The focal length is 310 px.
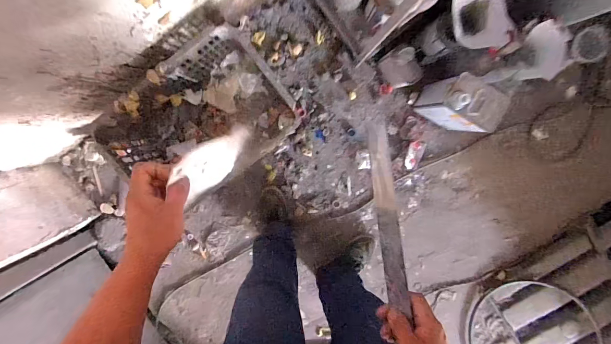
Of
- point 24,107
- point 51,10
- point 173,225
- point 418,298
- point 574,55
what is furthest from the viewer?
point 574,55

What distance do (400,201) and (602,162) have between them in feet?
2.60

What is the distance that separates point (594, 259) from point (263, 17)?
4.998ft

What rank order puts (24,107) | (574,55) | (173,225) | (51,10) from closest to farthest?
(173,225), (51,10), (24,107), (574,55)

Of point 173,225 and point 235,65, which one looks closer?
point 173,225

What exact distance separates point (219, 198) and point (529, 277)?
1.24m

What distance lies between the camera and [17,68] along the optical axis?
578mm

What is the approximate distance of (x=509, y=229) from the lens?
4.199 ft

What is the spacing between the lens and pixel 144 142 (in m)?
1.04

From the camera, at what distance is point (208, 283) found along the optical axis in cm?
120.7

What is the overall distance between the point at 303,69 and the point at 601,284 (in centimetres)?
139.3

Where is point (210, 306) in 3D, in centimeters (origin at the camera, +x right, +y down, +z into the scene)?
(-36.9, 52.6, 122.3)

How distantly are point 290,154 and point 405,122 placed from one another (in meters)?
0.44

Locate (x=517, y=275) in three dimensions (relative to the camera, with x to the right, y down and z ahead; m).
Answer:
(0.833, 0.408, 1.229)

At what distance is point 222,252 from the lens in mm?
1179

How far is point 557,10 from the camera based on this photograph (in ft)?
3.37

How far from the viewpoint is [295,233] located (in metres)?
1.18

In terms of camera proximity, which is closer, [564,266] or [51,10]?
[51,10]

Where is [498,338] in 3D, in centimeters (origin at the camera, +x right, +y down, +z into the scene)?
(78.5, 67.5, 127.3)

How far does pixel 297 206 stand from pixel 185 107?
1.692 feet

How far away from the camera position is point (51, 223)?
3.073 feet

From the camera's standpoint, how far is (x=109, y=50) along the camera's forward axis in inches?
28.08

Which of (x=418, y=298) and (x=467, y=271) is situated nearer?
(x=418, y=298)
